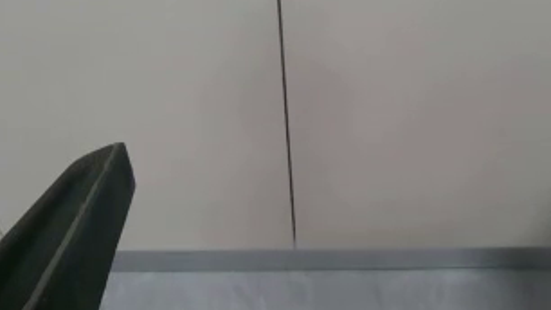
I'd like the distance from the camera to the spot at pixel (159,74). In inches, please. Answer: Looking through the camera, the spot at pixel (159,74) is about 25.3 in away.
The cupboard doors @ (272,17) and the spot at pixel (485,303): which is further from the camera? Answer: Between the cupboard doors @ (272,17) and the spot at pixel (485,303), the more distant from the lens is the spot at pixel (485,303).
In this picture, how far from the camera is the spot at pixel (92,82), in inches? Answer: The spot at pixel (92,82) appears at a camera distance of 25.6 in.
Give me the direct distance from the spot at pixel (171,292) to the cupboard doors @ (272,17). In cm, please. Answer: Between the spot at pixel (171,292) and the cupboard doors @ (272,17), the distance is 52.7 cm.
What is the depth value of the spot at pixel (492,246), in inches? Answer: The spot at pixel (492,246) has a depth from the camera of 33.0 in.
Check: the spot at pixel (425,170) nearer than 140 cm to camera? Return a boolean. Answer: true
